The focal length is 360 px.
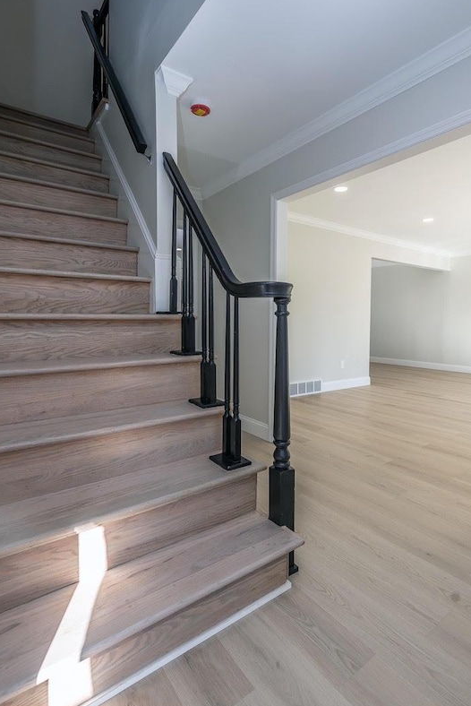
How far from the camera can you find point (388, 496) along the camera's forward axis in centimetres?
214

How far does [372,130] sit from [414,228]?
3.84 metres

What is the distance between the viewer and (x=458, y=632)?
4.05ft

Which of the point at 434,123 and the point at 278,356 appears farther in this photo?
the point at 434,123

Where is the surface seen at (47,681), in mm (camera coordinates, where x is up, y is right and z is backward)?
(-778, -447, -956)

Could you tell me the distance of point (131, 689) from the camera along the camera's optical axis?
1.09m

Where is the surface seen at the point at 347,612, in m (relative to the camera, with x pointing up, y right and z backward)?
(-0.90, 0.40, -1.32)

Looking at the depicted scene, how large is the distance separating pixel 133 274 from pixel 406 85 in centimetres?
196

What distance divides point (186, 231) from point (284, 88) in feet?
3.83

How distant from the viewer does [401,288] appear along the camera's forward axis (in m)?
8.26

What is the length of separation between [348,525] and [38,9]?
5253 mm

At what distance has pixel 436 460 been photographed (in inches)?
105

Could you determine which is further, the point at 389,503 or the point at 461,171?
the point at 461,171

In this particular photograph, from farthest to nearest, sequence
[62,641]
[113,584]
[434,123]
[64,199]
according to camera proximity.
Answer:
[64,199]
[434,123]
[113,584]
[62,641]

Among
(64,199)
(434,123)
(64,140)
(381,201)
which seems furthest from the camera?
(381,201)

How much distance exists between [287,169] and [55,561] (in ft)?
9.23

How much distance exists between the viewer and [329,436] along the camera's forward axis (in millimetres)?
3221

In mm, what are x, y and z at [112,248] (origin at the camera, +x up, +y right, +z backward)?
(651, -750, -2209)

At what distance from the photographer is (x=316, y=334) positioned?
16.7ft

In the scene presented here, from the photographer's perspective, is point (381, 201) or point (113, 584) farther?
point (381, 201)

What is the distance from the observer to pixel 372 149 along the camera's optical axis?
83.0 inches

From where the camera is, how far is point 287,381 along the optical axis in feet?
4.78

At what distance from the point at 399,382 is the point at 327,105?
4984 mm
